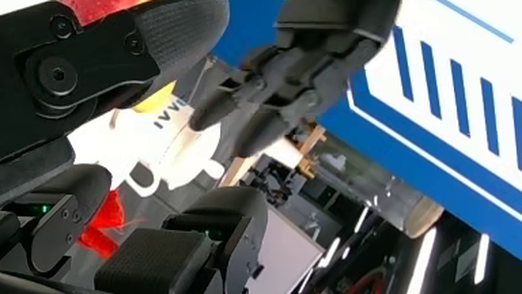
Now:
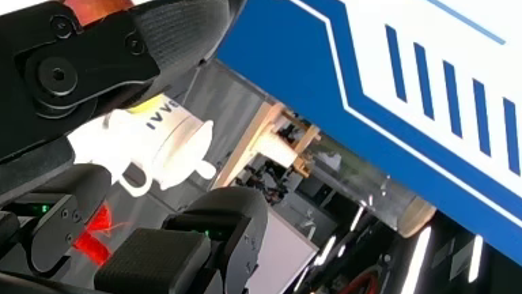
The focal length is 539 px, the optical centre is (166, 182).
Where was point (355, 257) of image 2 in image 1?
[359, 259]
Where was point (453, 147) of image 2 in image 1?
[460, 146]
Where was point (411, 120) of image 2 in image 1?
[417, 119]
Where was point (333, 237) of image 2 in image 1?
[338, 239]
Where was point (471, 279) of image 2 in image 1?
[477, 281]
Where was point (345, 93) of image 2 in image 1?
[351, 92]
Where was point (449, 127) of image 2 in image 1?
[456, 126]
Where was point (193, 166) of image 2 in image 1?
[201, 166]
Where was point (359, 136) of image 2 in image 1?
[365, 136]
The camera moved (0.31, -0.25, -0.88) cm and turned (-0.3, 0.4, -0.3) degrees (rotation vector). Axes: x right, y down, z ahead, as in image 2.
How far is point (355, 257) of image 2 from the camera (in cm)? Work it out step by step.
Same point in image 1: (359, 259)
Lens distortion: small
With the camera's turn undone = (359, 259) rotated by (0.3, -0.4, 0.3) degrees = (354, 257)
Parallax in x = 354 − 355 = -1 px, too small to triangulate
Depth ≈ 611.5 cm
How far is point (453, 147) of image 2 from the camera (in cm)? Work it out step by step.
Same point in image 1: (460, 146)
Lens distortion: small
With the camera's turn undone = (460, 146) rotated by (0.3, -0.4, 0.3) degrees = (455, 145)
Parallax in x = 455 − 453 = 2 px, too small to triangulate
Depth ≈ 111.8 cm
